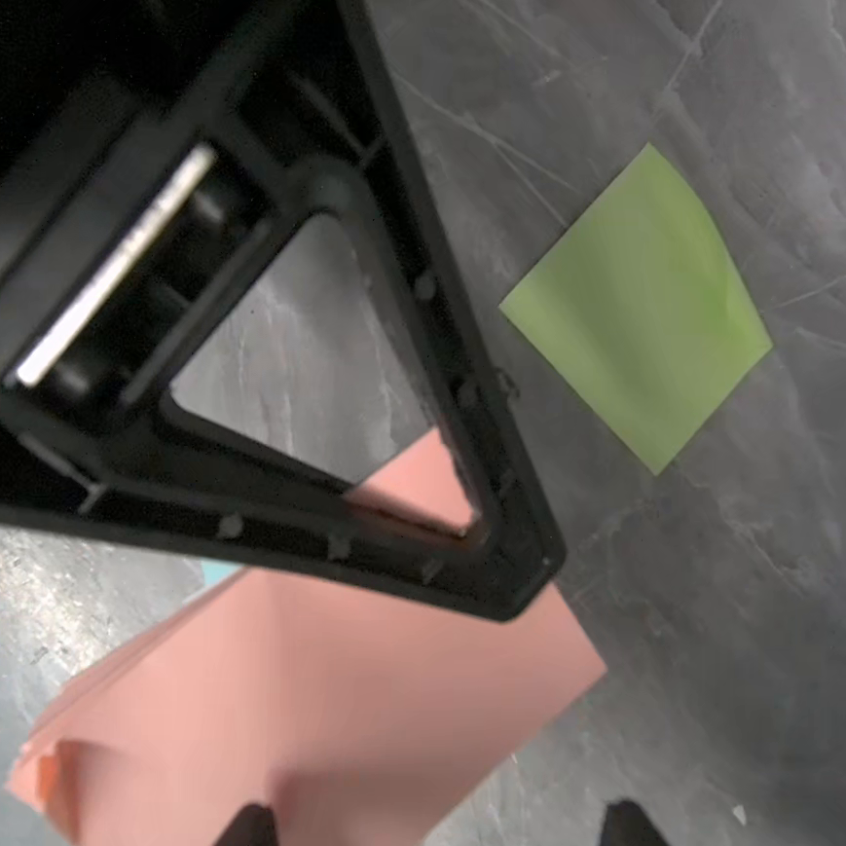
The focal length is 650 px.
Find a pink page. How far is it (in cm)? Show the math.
Position in the image: (335, 704)
Opposite edges: (200, 599), (422, 839)
Size in the image = √((422 - 200)² + (839 - 599)²) = 327 px
Physical size ≈ 5.1 cm
Depth = focal length × physical size / size in the image = 650 × 5.1 / 327 = 10.1 cm
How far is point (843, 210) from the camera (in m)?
0.225
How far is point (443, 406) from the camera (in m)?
0.085
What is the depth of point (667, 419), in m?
0.216
